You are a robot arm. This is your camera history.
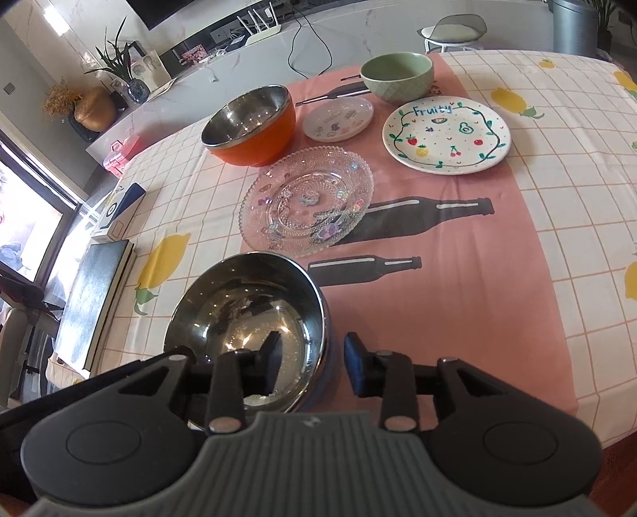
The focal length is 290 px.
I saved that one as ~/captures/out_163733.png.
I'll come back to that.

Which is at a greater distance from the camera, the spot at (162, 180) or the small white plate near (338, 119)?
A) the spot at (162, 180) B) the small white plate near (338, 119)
A
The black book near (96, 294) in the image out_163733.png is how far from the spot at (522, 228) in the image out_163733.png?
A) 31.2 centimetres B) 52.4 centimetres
B
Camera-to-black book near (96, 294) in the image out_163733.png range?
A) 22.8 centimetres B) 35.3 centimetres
B
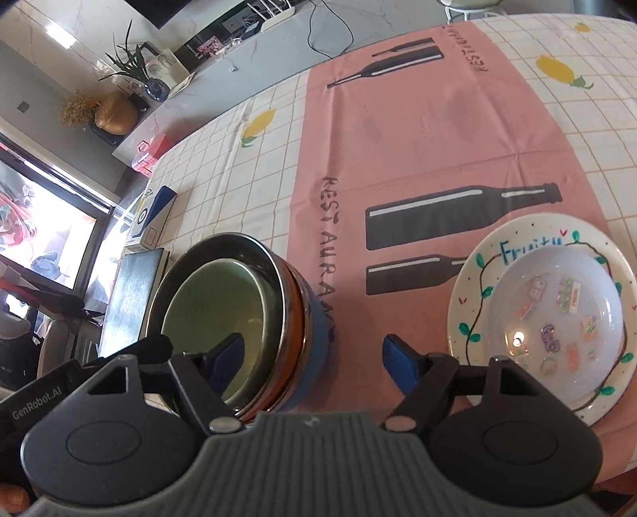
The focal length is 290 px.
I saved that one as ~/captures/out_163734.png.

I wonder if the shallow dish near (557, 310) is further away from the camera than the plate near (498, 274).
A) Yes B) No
B
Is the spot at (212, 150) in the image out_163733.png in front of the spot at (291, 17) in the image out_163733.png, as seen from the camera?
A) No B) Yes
B
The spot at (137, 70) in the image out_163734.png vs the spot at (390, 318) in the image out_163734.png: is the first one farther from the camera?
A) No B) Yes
B
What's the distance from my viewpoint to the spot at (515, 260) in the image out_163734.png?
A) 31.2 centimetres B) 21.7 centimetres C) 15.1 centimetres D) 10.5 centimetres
C
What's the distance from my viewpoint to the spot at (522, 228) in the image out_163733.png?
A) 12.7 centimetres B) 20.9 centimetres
B
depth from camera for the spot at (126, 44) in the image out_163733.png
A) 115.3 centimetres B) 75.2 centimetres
A
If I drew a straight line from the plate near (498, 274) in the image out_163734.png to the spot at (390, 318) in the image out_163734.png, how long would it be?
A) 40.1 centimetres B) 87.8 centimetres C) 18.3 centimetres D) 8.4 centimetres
D
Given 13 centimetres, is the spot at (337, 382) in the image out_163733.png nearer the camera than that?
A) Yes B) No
B
